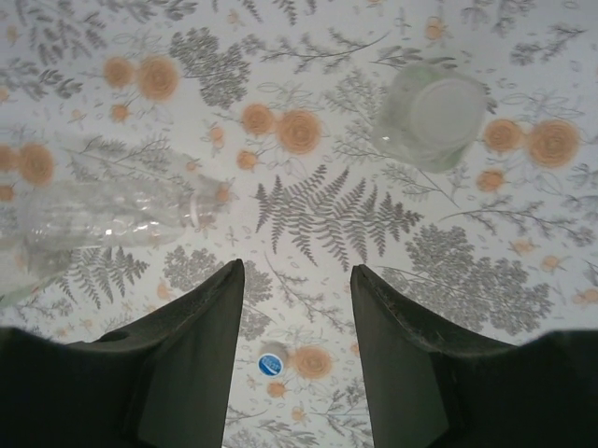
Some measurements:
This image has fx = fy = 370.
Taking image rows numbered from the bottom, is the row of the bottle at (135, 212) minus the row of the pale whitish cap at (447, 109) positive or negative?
negative
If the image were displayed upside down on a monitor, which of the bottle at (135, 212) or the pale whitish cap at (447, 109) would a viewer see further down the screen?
the pale whitish cap
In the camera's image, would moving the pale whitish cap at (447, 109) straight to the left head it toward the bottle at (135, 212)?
yes
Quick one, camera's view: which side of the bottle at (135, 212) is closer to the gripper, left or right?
right
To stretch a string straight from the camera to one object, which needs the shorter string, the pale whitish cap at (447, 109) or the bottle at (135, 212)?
the pale whitish cap
